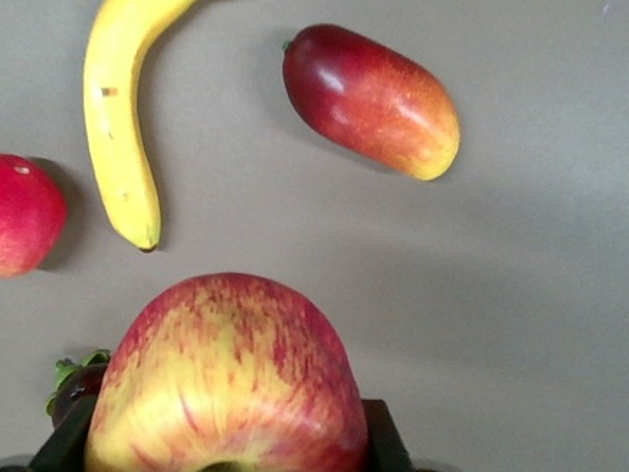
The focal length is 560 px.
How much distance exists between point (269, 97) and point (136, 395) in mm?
284

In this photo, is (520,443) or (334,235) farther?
(520,443)

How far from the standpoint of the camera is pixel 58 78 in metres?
0.365

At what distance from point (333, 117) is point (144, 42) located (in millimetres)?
127

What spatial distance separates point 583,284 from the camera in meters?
0.401

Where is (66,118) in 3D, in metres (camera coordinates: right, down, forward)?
(-0.171, -0.081, 0.370)

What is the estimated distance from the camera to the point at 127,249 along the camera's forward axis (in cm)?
38.9

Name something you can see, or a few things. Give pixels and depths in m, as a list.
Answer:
- banana (121,92): 0.333 m
- apple (226,416): 0.114 m

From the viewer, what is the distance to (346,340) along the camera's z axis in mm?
405

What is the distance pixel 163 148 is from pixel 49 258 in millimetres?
117

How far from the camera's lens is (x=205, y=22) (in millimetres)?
361

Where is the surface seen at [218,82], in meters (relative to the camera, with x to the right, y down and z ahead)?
(-0.065, -0.103, 0.369)

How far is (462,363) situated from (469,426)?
0.164 feet

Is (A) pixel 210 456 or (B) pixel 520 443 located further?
(B) pixel 520 443

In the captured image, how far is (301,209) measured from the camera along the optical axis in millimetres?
387

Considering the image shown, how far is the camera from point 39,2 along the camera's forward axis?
355 millimetres

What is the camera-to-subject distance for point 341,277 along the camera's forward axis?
1.301 feet

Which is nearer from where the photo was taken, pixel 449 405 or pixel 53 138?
pixel 53 138
